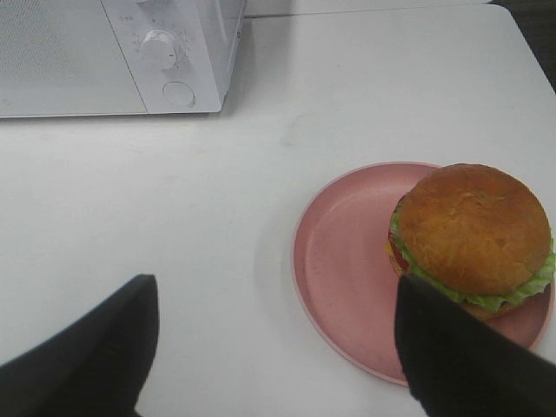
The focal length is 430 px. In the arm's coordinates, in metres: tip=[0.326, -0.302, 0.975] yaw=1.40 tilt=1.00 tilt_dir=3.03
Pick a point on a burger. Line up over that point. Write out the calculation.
Burger: pixel (473, 237)
Spot straight below the gripper: below the picture
Gap right in the picture: about 0.123 m
Gap up in the picture: about 0.100 m
Picture right, in the arm's axes = (cos(yaw), sin(yaw)) = (cos(1.40), sin(1.40)) = (0.170, 0.985)
Picture up, in the arm's axes = (-sin(yaw), cos(yaw)) = (-0.985, 0.170)
Move = gap right * picture right + gap up * picture up = 0.123 * (0.170, 0.985) + 0.100 * (-0.985, 0.170) = (-0.078, 0.138) m
New position = tip + move = (0.326, -0.302) + (-0.078, 0.138) = (0.248, -0.164) m
Distance to move = sqrt((-0.078)^2 + 0.138^2) = 0.159 m
Lined up to begin with (within 0.02 m)? 0.159 >= 0.02, so no
